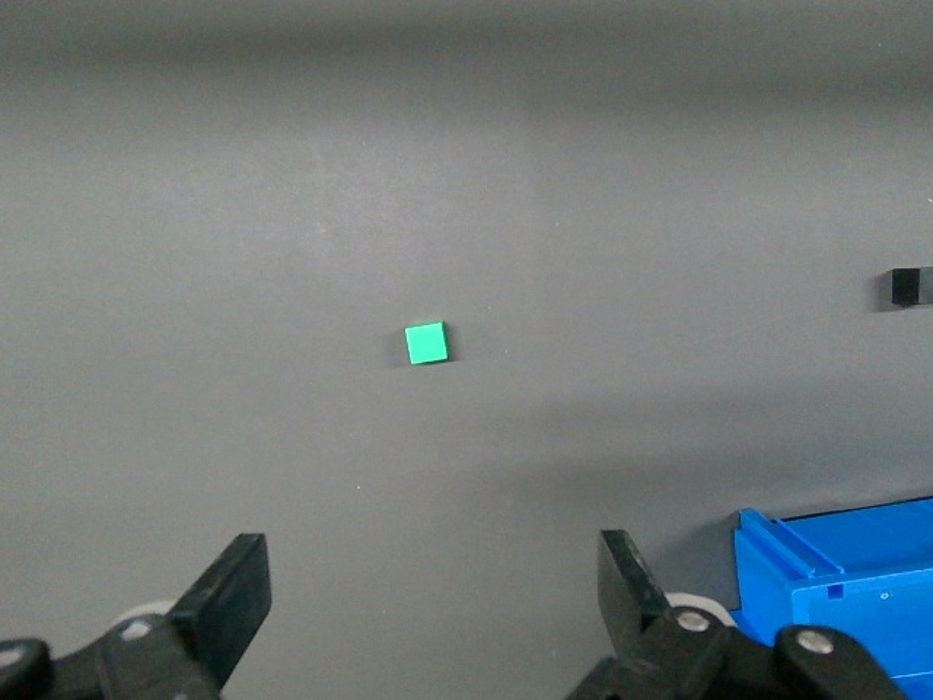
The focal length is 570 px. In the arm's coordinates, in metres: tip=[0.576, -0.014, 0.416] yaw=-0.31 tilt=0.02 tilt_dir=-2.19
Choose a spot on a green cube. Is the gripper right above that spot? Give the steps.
Green cube: at (426, 343)
Spot straight below the gripper: (463, 374)
Error right in the picture ≈ -0.034 m
Error up in the picture ≈ 0.035 m
Picture right, in the arm's axes = (cos(yaw), sin(yaw)) = (cos(-0.31), sin(-0.31)) = (0.952, -0.305)
Picture up, in the arm's axes = (-sin(yaw), cos(yaw)) = (0.305, 0.952)
Move = error right * picture right + error up * picture up = -0.034 * (0.952, -0.305) + 0.035 * (0.305, 0.952) = (-0.022, 0.044) m
Goal = tip + move = (0.576, -0.014) + (-0.022, 0.044) = (0.554, 0.030) m
Distance to move = sqrt((-0.022)^2 + 0.044^2) = 0.049 m
Lined up (within 0.02 m)? 0.049 >= 0.02, so no
